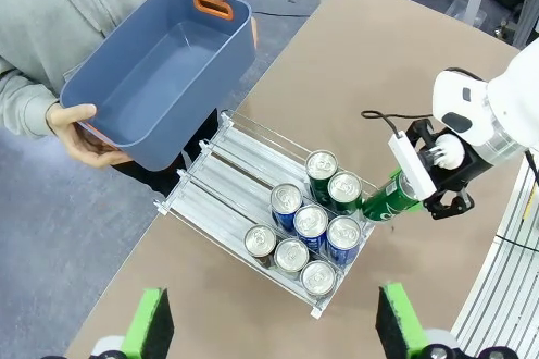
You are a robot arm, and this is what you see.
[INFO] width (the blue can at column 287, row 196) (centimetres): 4.1
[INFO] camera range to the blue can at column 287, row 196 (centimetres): 60.0
